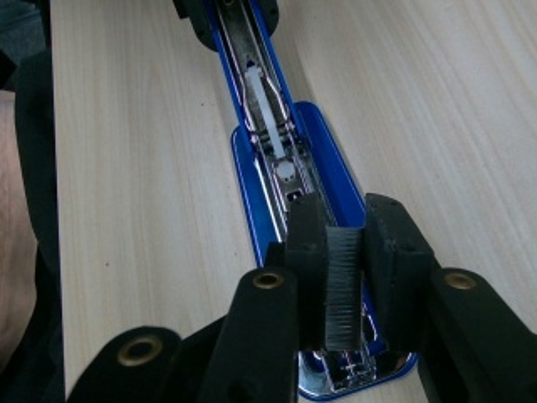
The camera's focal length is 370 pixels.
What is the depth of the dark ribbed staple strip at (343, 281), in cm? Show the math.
Real size ≈ 3.2 cm
Edges: (343, 227), (343, 350)
Size in pixels = 350 - 227 = 123 px
Distance from the camera = focal length × real size / size in pixels = 370 × 3.2 / 123 = 9.6 cm
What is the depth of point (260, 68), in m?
0.166
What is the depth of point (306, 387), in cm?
12.8
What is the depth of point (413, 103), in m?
0.186
